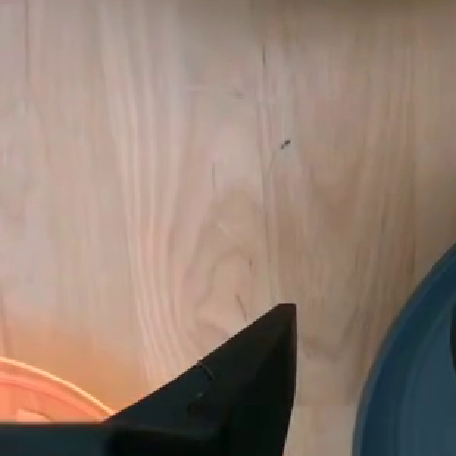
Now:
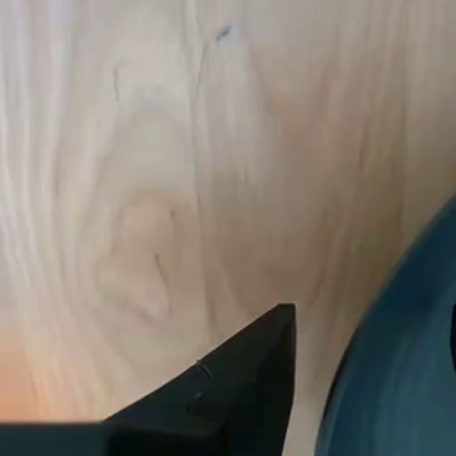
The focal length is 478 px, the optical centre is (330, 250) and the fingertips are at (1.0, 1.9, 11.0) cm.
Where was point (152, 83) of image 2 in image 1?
[237, 176]
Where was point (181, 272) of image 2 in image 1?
[254, 306]
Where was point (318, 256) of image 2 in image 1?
[353, 294]
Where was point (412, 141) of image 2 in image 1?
[419, 210]
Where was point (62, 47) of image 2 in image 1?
[178, 161]
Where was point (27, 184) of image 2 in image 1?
[151, 249]
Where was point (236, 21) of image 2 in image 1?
[294, 135]
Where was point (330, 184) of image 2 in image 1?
[361, 242]
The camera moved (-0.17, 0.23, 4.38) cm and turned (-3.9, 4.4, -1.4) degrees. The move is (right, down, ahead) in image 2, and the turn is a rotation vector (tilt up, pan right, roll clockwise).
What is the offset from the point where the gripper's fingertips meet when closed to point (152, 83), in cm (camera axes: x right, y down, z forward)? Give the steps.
Match in image 1: (237, 176)
Lens distortion: small
Corrected for the turn = (237, 176) rotated by (3.9, -4.4, 1.4) degrees = (199, 138)
Disparity in y = 138 - 83 = 55 px
Pixels from centre = 138 - 250 = -112 px
Depth = (focal length * move down - pixels from centre * move ahead) / disparity = (478 * 0.23 - (-112) * 4.38) / 55 = (109.94 - (-490.56)) / 55 = 600.5 / 55 = 10.9 cm
Right of the camera = (x - centre x) * depth / focal length = (152 - 330) * 10.9 / 478 = -4.1 cm
Down from the camera = (y - centre y) * depth / focal length = (83 - 250) * 10.9 / 478 = -3.8 cm
Offset = (right, down, depth) - fingertips = (-4.1, -3.8, 10.9) - (1.0, 1.9, 11.0) = (-5.1, -5.7, -0.1) cm
Between the fingers? no
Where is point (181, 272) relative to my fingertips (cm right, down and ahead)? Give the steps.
Match in image 1: (254, 306)
Lens distortion: small
Corrected for the turn = (254, 306) rotated by (3.9, -4.4, 1.4) degrees = (215, 271)
Disparity in x = 215 - 181 = 34 px
Pixels from centre = 215 - 330 = -115 px
Depth = (focal length * move right - pixels from centre * move ahead) / disparity = (478 * (-0.17) - (-115) * 4.38) / 34 = (-81.26 - (-503.7)) / 34 = 422.44 / 34 = 12.4 cm
Right of the camera = (x - centre x) * depth / focal length = (181 - 330) * 12.4 / 478 = -3.9 cm
Down from the camera = (y - centre y) * depth / focal length = (272 - 250) * 12.4 / 478 = 0.6 cm
Offset = (right, down, depth) - fingertips = (-3.9, 0.6, 12.4) - (1.0, 1.9, 11.0) = (-4.9, -1.3, 1.4) cm
Between the fingers? no
